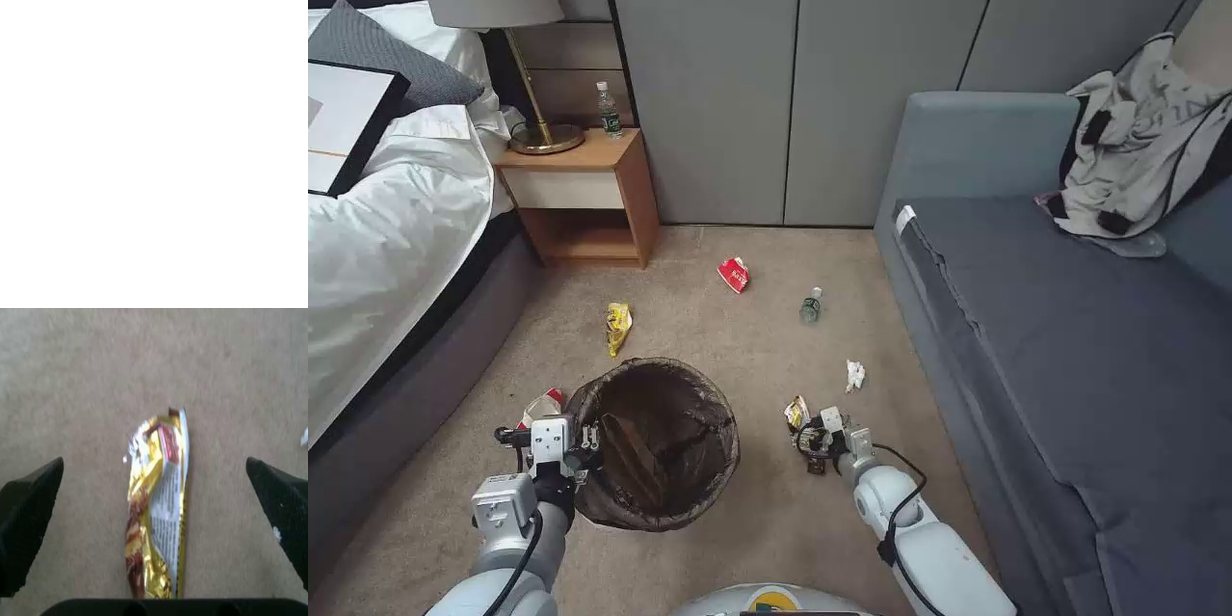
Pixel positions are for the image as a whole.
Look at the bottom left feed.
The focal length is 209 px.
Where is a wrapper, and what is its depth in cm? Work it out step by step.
Location: (157, 501)
Edges: (128, 502), (185, 504)
Span in the image = √((185 − 128)² + (504 − 502)²) = 57 px
True span ≈ 5.5 cm
Distance from the camera = focal length × true span ÷ span in the image = 209 × 5.5 ÷ 57 = 20.2 cm
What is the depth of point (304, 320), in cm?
26.7
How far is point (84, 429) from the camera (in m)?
0.25
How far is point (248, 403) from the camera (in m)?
0.24
